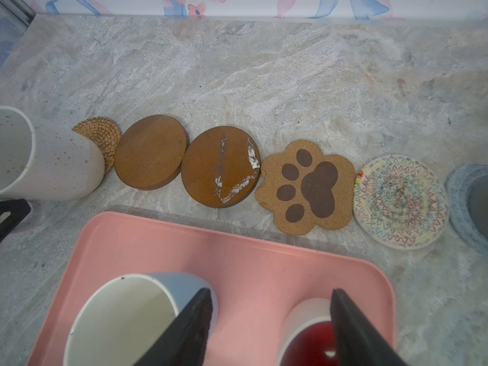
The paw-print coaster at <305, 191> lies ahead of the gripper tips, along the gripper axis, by 0.171 m.
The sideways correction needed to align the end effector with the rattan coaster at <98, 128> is 0.285 m left.
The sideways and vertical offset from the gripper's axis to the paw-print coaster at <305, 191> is 0.040 m right and 0.040 m down.
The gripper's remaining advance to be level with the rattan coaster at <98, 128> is 0.269 m.
